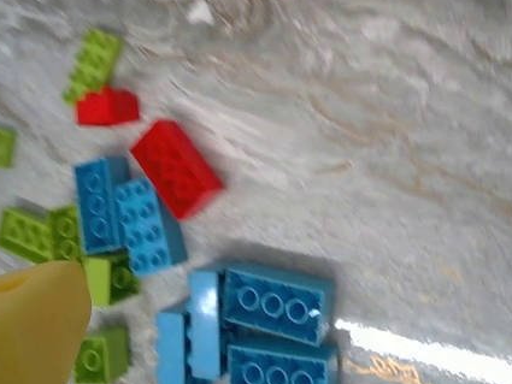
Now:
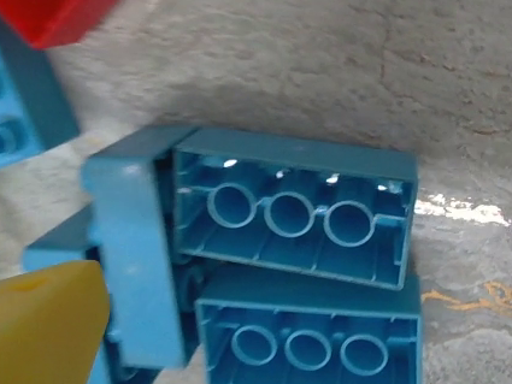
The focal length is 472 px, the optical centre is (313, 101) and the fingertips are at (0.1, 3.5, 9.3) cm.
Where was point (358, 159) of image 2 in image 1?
[306, 282]
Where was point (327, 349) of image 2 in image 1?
[286, 379]
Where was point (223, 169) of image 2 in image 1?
[247, 281]
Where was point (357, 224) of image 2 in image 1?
[300, 312]
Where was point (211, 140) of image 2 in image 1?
[244, 267]
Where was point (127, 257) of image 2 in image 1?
[201, 319]
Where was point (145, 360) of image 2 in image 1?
[201, 375]
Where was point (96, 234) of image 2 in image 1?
[190, 307]
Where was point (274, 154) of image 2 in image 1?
[270, 276]
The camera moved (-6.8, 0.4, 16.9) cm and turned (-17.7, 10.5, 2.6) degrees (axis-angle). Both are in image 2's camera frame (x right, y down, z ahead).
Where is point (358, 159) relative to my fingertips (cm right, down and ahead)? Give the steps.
In image 1: (306, 282)
Lens distortion: small
Corrected for the turn = (306, 282) rotated by (17.7, -10.5, -2.6) degrees = (226, 132)
Disparity in x = 226 - 358 = -132 px
Pixels from centre = 226 - 313 = -87 px
Depth = (focal length × move right - pixels from centre × move ahead) / disparity = (472 × (-6.8) - (-87) × 16.9) / (-132) = (-3209.6 - (-1470.3)) / (-132) = -1739.3 / (-132) = 13.2 cm
Right of the camera = (x - centre x) × depth / focal length = (358 - 313) × 13.2 / 472 = 1.3 cm
Down from the camera = (y - centre y) × depth / focal length = (159 - 101) × 13.2 / 472 = 1.6 cm
From the fingertips = (right, down, depth) - fingertips = (1.3, 1.6, 13.2) - (0.1, 3.5, 9.3) = (1.2, -1.9, 3.9) cm
Between the fingers? no
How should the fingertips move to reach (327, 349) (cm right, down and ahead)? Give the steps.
In image 1: (286, 379)
Lens distortion: small
Corrected for the turn = (286, 379) rotated by (17.7, -10.5, -2.6) degrees = (214, 215)
Disparity in y = 215 - 349 = -134 px
Pixels from centre = 215 - 101 = 114 px
Depth = (focal length × move down - pixels from centre × move ahead) / disparity = (472 × 0.4 - 114 × 16.9) / (-134) = (188.8 - 1926.6) / (-134) = -1737.8 / (-134) = 13.0 cm
Right of the camera = (x - centre x) × depth / focal length = (327 - 313) × 13.0 / 472 = 0.4 cm
Down from the camera = (y - centre y) × depth / focal length = (349 - 101) × 13.0 / 472 = 6.8 cm
From the fingertips = (right, down, depth) - fingertips = (0.4, 6.8, 13.0) - (0.1, 3.5, 9.3) = (0.3, 3.3, 3.7) cm
Between the fingers? no
